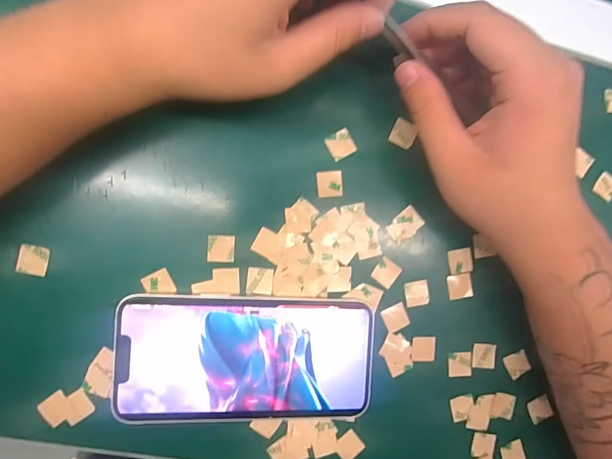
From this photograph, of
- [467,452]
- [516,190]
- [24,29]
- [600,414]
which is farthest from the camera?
[467,452]

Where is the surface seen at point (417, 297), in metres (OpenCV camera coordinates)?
(0.070, 0.043, 0.249)

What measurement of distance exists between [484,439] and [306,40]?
0.860 ft

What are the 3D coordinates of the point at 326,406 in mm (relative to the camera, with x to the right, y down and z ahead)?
(12, 105, 235)

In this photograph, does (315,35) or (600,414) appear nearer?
(315,35)

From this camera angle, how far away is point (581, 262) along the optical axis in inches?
7.95

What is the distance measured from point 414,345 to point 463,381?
0.135 feet

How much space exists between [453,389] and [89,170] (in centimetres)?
25.6

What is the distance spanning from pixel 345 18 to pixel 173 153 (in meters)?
0.139

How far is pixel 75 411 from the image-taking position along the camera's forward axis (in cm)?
22.2

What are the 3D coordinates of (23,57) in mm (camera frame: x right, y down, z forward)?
(-112, -68, 158)

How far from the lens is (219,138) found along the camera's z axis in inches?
10.83

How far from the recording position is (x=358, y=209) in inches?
9.56

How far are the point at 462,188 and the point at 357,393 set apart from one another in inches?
5.24

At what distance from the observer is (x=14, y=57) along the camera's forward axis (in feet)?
0.517

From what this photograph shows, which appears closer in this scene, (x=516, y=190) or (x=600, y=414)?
(x=516, y=190)

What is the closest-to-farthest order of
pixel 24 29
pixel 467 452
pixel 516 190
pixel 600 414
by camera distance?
pixel 24 29
pixel 516 190
pixel 600 414
pixel 467 452

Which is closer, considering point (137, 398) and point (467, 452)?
point (137, 398)

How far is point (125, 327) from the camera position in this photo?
0.708ft

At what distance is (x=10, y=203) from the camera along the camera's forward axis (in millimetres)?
201

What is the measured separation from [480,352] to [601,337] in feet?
0.226

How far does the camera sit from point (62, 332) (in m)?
0.228

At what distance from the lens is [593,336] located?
20.7 centimetres
